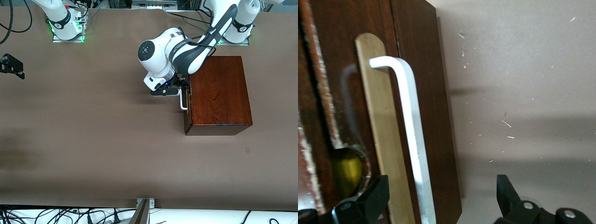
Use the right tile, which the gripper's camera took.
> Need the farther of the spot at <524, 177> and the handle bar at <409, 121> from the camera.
the spot at <524, 177>
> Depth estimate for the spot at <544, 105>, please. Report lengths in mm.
243 mm
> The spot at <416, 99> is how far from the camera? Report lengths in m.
0.149 m
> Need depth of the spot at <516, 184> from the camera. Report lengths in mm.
278 mm
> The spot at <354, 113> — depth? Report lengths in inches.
5.4 in
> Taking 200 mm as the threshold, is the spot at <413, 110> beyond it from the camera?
nope
